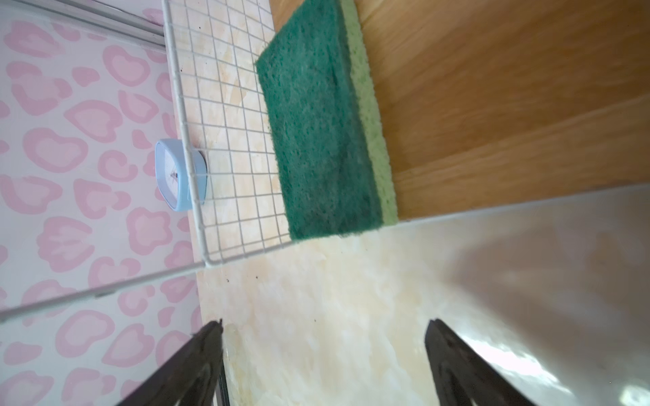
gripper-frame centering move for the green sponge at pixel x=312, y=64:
Left: 1 cm; up: 10 cm.
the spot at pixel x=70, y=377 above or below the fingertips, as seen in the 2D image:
Below.
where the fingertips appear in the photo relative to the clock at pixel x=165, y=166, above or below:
Below.
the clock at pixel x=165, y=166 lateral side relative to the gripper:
Left.
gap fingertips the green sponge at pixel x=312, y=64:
12 cm.
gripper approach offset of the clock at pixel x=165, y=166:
28 cm.
